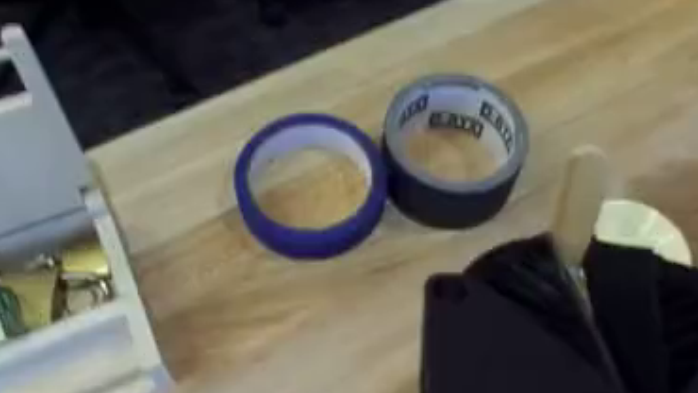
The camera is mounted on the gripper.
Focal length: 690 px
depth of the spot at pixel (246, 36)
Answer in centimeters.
About 170.1 cm.
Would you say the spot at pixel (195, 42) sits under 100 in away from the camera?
yep
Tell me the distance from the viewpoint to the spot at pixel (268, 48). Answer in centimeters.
About 168.7 cm.
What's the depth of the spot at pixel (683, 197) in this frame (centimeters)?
The depth is 46.6 cm.
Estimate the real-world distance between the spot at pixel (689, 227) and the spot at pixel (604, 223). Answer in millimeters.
About 63 mm, straight-line.
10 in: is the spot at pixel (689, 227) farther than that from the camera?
yep
